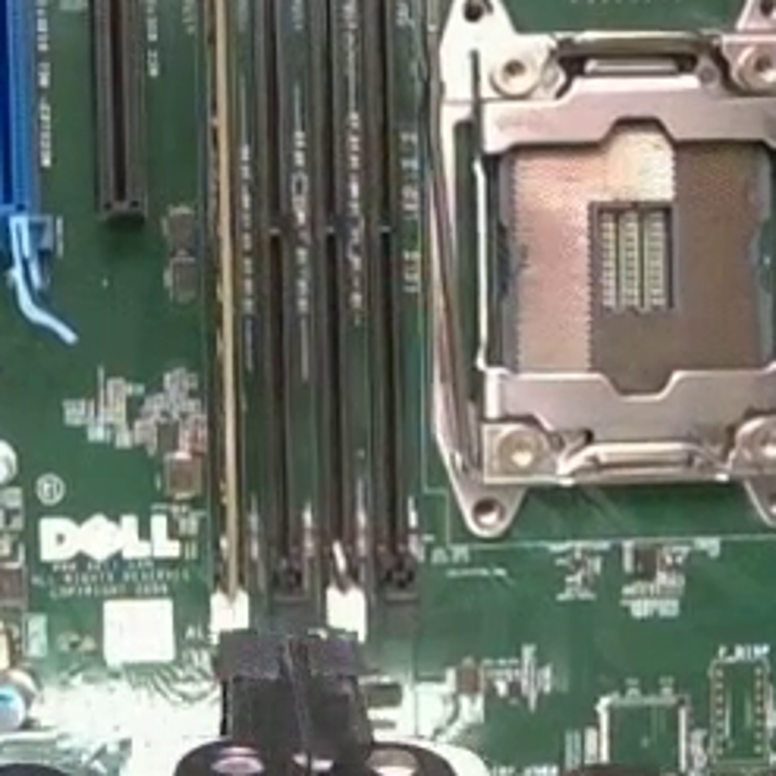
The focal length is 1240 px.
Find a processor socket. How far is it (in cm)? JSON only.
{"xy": [633, 180], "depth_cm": 23.0}
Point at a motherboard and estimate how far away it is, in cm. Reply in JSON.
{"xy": [271, 149], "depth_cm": 23.1}
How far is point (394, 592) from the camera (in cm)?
21.9
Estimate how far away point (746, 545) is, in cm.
23.6
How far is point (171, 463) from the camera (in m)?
0.233
